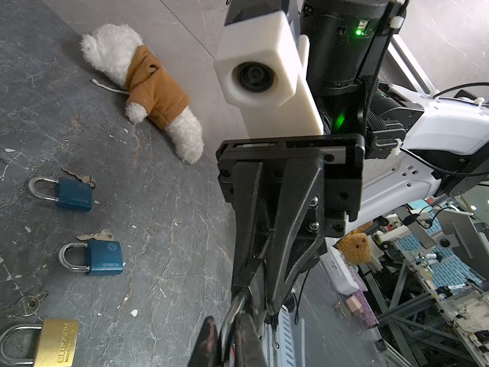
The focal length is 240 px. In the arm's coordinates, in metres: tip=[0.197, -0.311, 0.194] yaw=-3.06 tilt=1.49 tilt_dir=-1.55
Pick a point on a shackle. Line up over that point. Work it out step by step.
Shackle: pixel (234, 308)
Spot straight below the gripper: below the image
Offset right in the image ≈ -0.003 m
Offset up in the image ≈ 0.005 m
Image right, in the arm's axes = (cos(yaw), sin(yaw)) = (cos(-3.06), sin(-3.06)) = (-0.997, -0.082)
Image up, in the arm's axes = (-sin(yaw), cos(yaw)) = (0.082, -0.997)
Move = offset right × image right + offset up × image up = -0.003 × (-0.997, -0.082) + 0.005 × (0.082, -0.997) = (0.003, -0.005) m
Goal = tip + move = (0.197, -0.311) + (0.003, -0.005) = (0.200, -0.316) m
Distance to move = √(0.003² + (-0.005)²) = 0.006 m
Lined up to begin with (within 0.02 m)? 0.006 < 0.02, so yes
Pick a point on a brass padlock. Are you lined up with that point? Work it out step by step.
Brass padlock: pixel (53, 344)
Spot straight below the gripper: below the image
Offset right in the image ≈ -0.044 m
Offset up in the image ≈ 0.053 m
Image right, in the arm's axes = (cos(yaw), sin(yaw)) = (cos(-3.06), sin(-3.06)) = (-0.997, -0.082)
Image up, in the arm's axes = (-sin(yaw), cos(yaw)) = (0.082, -0.997)
Move = offset right × image right + offset up × image up = -0.044 × (-0.997, -0.082) + 0.053 × (0.082, -0.997) = (0.048, -0.049) m
Goal = tip + move = (0.197, -0.311) + (0.048, -0.049) = (0.245, -0.360) m
Distance to move = √(0.048² + (-0.049)²) = 0.069 m
Lined up (within 0.02 m)? 0.069 ≥ 0.02, so no
